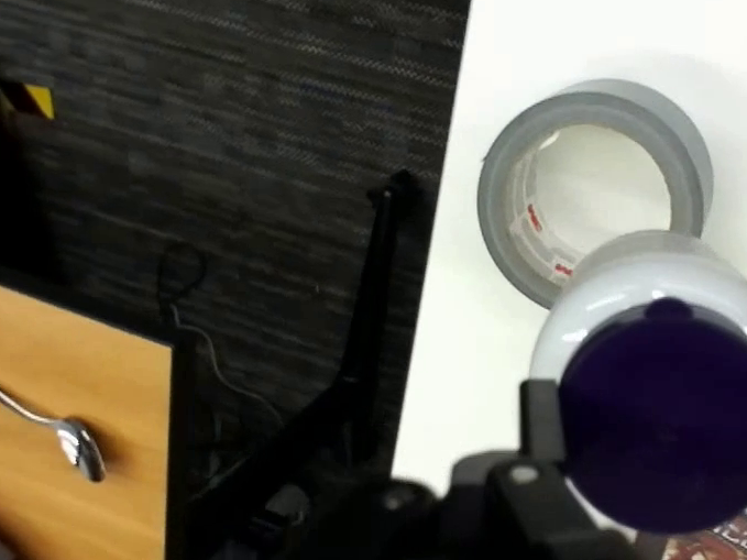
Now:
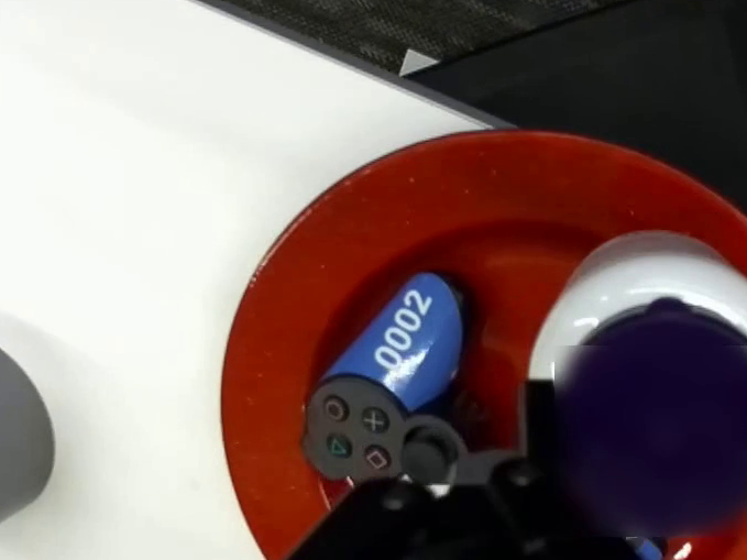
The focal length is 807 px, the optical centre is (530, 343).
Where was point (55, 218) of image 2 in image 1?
out of view
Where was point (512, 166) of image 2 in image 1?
out of view
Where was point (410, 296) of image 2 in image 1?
out of view
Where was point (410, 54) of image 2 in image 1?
out of view
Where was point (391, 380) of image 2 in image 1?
out of view
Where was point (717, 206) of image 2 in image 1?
out of view
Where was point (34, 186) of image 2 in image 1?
out of view
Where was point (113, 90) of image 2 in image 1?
out of view
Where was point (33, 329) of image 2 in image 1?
[706, 62]
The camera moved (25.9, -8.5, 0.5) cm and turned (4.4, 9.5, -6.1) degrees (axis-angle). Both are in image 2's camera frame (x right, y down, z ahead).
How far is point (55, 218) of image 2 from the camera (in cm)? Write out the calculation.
Same point in image 1: out of view, so can't triangulate
Depth ≈ 35.5 cm
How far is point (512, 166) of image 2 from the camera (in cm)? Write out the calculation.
Same point in image 1: out of view, so can't triangulate
Depth ≈ 29.5 cm
